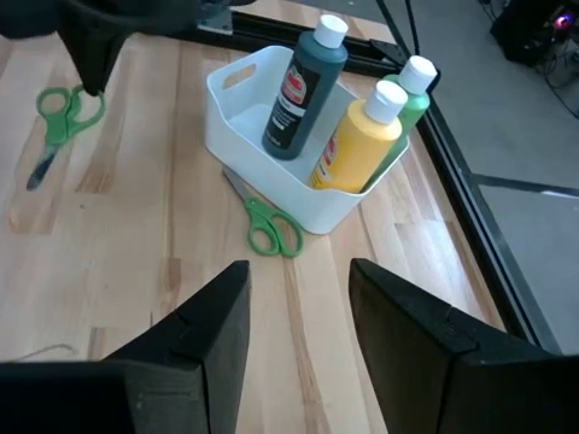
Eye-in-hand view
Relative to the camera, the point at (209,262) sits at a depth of 36.0 cm.
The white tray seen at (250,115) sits 48.5 cm from the camera.
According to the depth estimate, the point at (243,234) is 38.9 cm from the camera.
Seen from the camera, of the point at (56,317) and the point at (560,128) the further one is the point at (560,128).
